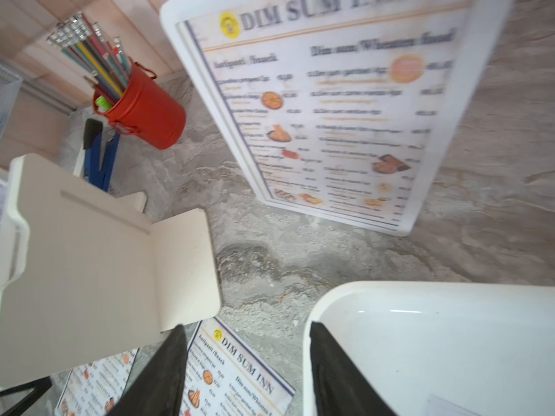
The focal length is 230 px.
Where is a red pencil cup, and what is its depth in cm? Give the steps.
Pixel: (147, 114)
Endpoints: (123, 93), (181, 131)
Size in the image = √((181 − 123)² + (131 − 93)²) = 69 px
True size ≈ 10.9 cm
Distance from the camera = focal length × true size ÷ size in the image = 230 × 10.9 ÷ 69 = 36.3 cm
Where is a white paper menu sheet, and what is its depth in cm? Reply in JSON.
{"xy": [232, 384], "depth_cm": 28.2}
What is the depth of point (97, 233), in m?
0.26
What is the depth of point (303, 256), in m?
0.28
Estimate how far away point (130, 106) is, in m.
0.35
